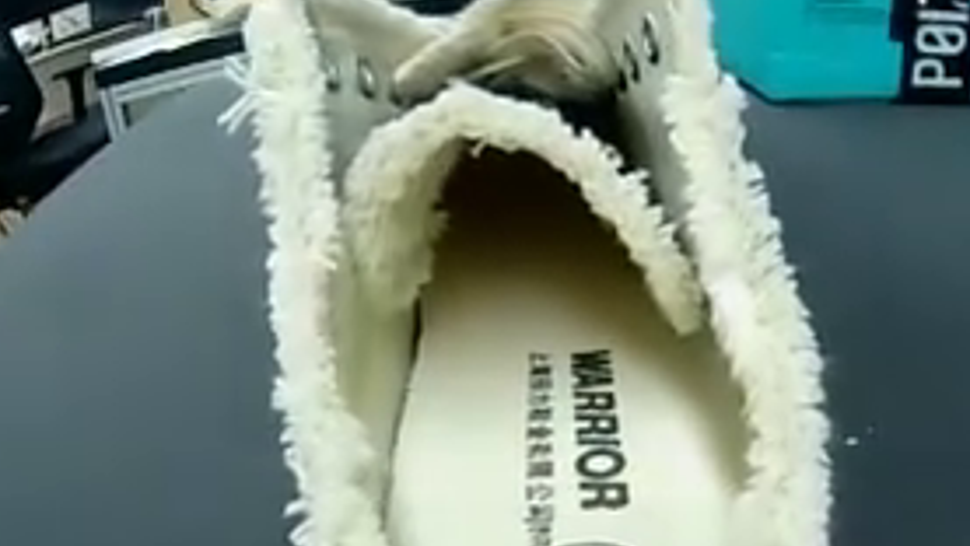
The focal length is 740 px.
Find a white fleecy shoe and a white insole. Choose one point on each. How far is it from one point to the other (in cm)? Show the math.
White fleecy shoe: at (555, 376), depth ≈ 14.8 cm
White insole: at (562, 533), depth ≈ 11.5 cm
Gap in the image plane ≈ 2.3 cm
Depth gap = 14.8 − 11.5 = 3.3 cm
Distance = √(gap in the image plane² + depth gap²) = √(2.3² + 3.3²) = 4.0 cm
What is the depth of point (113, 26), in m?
2.321
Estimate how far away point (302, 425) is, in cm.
9.7
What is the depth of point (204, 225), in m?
0.306
